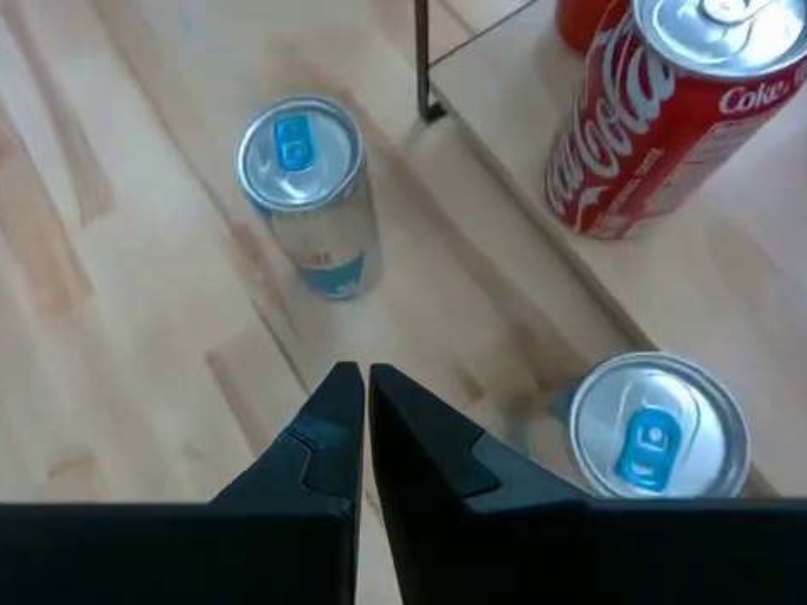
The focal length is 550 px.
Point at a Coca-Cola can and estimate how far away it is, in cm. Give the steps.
Location: (663, 116)
Endpoints: (585, 70), (752, 136)
Size in pixels = √((752 - 585)² + (136 - 70)²) = 180 px
True size ≈ 5.8 cm
Distance = focal length · true size / size in pixels = 550 · 5.8 / 180 = 17.7 cm
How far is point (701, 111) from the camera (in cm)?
17.0
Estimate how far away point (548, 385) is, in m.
0.304
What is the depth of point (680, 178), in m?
0.206
